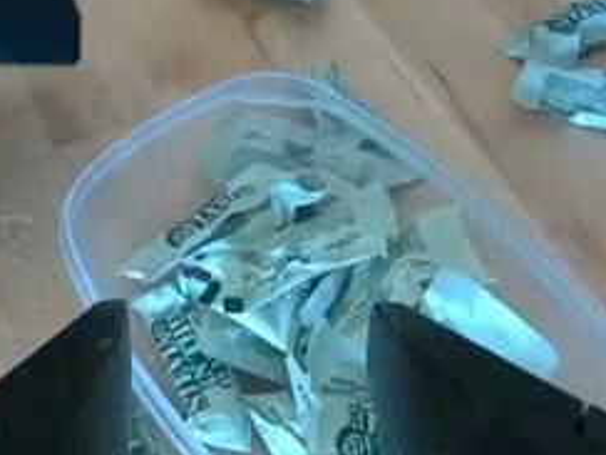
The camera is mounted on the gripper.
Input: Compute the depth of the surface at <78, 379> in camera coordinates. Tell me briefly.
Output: 7.8 cm, roughly.
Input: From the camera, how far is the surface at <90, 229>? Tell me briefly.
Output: Somewhere near 25.9 cm.
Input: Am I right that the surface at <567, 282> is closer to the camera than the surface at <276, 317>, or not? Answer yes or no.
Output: No
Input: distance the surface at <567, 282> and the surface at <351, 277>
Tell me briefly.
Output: Somewhere around 8.5 cm.
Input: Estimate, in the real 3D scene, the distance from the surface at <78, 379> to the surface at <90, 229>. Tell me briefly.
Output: It's about 18.7 cm.
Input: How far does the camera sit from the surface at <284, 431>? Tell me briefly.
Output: Roughly 21.3 cm.
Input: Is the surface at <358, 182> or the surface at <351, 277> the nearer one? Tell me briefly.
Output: The surface at <351, 277>, I think.
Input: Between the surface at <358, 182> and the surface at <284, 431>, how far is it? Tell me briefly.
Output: Looks like 8.7 cm.
